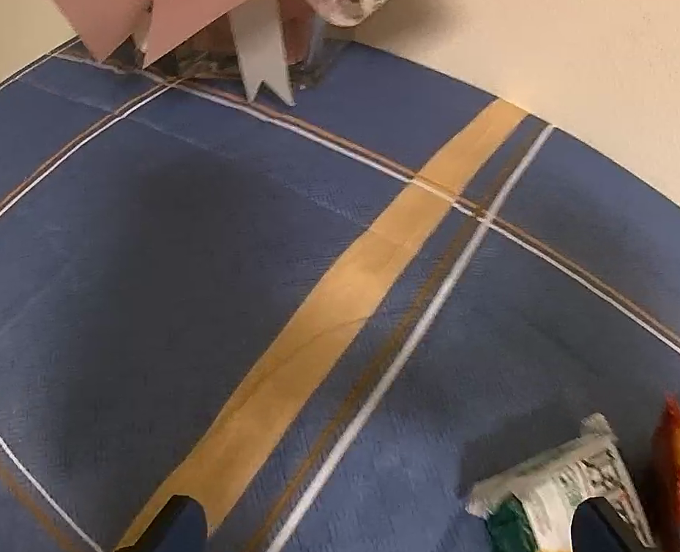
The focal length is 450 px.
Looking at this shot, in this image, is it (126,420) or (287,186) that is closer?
(126,420)

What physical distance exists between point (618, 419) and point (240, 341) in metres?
0.16

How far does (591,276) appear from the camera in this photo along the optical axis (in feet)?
0.69

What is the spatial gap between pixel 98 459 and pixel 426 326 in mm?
139

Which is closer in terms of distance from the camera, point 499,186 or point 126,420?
point 126,420

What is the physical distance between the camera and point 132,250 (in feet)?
0.64

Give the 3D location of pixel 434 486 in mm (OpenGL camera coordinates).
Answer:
(33, -73, -142)

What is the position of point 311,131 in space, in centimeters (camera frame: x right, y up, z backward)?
(-1.8, 8.7, -25.8)

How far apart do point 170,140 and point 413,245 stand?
0.15 metres

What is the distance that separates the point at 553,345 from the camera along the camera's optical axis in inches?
7.15

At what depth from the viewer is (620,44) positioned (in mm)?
244

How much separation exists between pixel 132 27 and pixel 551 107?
0.936 ft

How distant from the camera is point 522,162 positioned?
0.27m

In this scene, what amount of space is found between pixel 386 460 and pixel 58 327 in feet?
0.49

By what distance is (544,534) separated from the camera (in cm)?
11.2

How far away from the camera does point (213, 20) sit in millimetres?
159

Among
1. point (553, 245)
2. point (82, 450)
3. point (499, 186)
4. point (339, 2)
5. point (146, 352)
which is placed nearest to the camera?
point (82, 450)

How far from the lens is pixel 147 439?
0.14 metres

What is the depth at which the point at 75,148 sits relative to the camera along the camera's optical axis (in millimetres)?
244

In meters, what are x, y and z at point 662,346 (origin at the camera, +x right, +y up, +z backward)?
(0.168, -0.029, -0.189)

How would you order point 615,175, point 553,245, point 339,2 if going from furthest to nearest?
point 615,175
point 553,245
point 339,2

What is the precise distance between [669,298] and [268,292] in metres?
0.22

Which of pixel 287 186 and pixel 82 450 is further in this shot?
pixel 287 186
